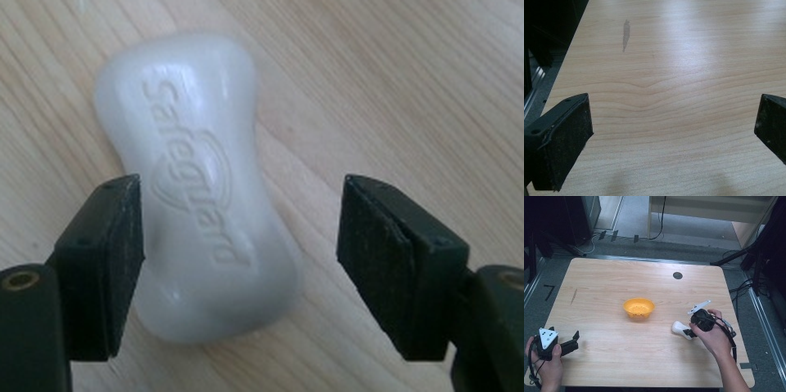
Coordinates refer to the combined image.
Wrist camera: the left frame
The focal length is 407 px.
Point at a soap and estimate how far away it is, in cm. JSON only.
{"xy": [204, 185], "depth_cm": 11.2}
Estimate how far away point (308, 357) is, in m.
0.135
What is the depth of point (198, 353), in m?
0.136
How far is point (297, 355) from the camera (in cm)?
13.5
